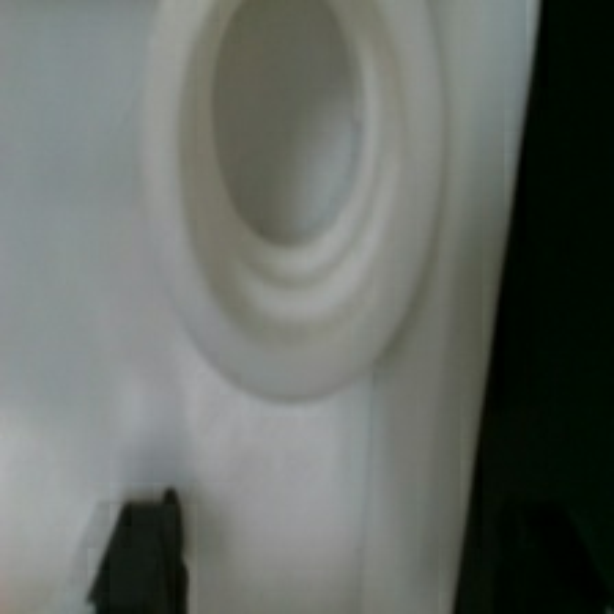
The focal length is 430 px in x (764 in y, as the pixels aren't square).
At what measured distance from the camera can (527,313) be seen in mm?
87

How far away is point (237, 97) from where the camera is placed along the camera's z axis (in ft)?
0.228

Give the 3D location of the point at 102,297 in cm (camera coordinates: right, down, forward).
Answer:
(-3.6, 0.0, 7.4)

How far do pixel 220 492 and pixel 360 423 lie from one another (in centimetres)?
2.9

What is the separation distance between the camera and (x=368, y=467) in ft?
0.291

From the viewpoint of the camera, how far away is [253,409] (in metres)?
0.083

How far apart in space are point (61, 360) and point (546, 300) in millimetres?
92

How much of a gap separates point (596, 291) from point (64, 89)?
0.326 ft

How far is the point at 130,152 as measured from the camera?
0.070 m

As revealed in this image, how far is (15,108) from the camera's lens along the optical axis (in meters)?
0.066

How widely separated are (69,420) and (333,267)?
5.2 centimetres

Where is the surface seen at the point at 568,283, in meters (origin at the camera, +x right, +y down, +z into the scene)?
(0.052, -0.002, 0.087)

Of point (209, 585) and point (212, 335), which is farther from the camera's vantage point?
point (209, 585)

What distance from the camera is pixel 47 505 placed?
3.23 inches

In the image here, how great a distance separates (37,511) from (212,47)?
60mm

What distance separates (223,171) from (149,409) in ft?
0.096

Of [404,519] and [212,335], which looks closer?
[212,335]

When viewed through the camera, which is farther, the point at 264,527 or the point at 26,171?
the point at 264,527

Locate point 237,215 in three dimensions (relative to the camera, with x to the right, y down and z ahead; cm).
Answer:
(-1.2, -0.8, 7.3)

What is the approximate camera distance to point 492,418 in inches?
3.27

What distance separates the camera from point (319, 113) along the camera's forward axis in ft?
0.234
